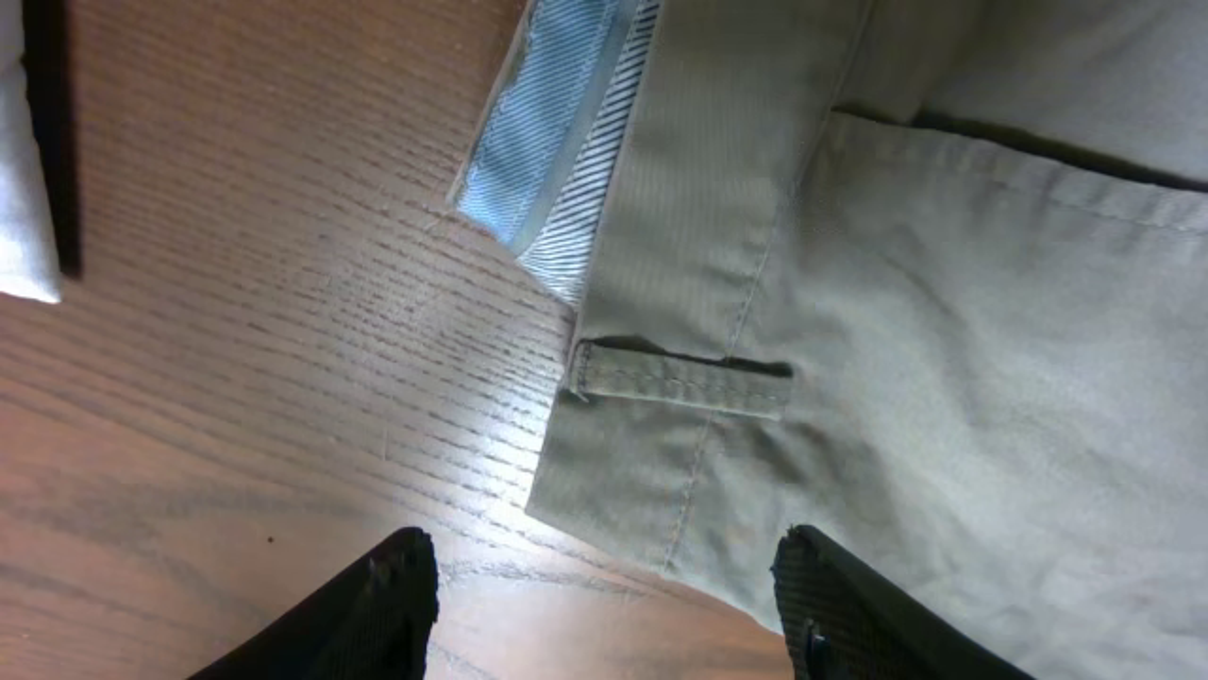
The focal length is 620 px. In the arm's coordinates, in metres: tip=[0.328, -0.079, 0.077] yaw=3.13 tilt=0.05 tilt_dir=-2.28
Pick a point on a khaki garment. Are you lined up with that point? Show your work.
Khaki garment: at (891, 359)
Going straight down, the gripper lands at: (595, 334)
Gap right in the image ≈ 0.087 m
Gap up in the image ≈ -0.008 m
Image right, in the arm's axes = (cos(yaw), sin(yaw)) = (cos(3.13), sin(3.13)) = (-1.000, 0.012)
Image up, in the arm's axes = (-sin(yaw), cos(yaw)) = (-0.012, -1.000)
Move = gap right · image right + gap up · image up = 0.087 · (-1.000, 0.012) + (-0.008) · (-0.012, -1.000) = (-0.087, 0.009) m
New position = tip + move = (0.328, -0.079) + (-0.087, 0.009) = (0.241, -0.070) m
Length of the move = √((-0.087)² + 0.009²) = 0.087 m
Lined up (within 0.02 m)? 0.087 ≥ 0.02, so no
